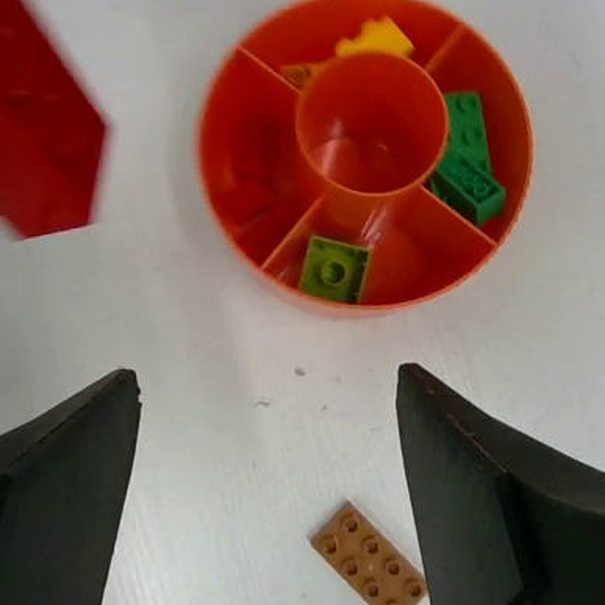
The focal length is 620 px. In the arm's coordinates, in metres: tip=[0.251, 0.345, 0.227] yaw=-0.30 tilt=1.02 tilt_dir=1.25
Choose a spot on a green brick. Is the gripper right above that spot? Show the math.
Green brick: at (336, 266)
Where the gripper would land: (275, 388)
Error right in the image ≈ 0.032 m
Error up in the image ≈ 0.060 m
Image right, in the arm's axes = (cos(yaw), sin(yaw)) = (cos(-0.30), sin(-0.30)) = (0.955, -0.296)
Image up, in the arm's axes = (-sin(yaw), cos(yaw)) = (0.296, 0.955)
Move = error right · image right + error up · image up = 0.032 · (0.955, -0.296) + 0.060 · (0.296, 0.955) = (0.048, 0.048) m
New position = tip + move = (0.251, 0.345) + (0.048, 0.048) = (0.299, 0.393) m
Length of the move = √(0.048² + 0.048²) = 0.068 m
Lined up (within 0.02 m)? 0.068 ≥ 0.02, so no
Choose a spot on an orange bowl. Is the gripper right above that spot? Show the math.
Orange bowl: at (280, 163)
Where the gripper would land: (275, 388)
Error right in the image ≈ 0.004 m
Error up in the image ≈ 0.119 m
Image right, in the arm's axes = (cos(yaw), sin(yaw)) = (cos(-0.30), sin(-0.30)) = (0.955, -0.296)
Image up, in the arm's axes = (-sin(yaw), cos(yaw)) = (0.296, 0.955)
Move = error right · image right + error up · image up = 0.004 · (0.955, -0.296) + 0.119 · (0.296, 0.955) = (0.039, 0.112) m
New position = tip + move = (0.251, 0.345) + (0.039, 0.112) = (0.290, 0.457) m
Length of the move = √(0.039² + 0.112²) = 0.119 m
Lined up (within 0.02 m)? 0.119 ≥ 0.02, so no
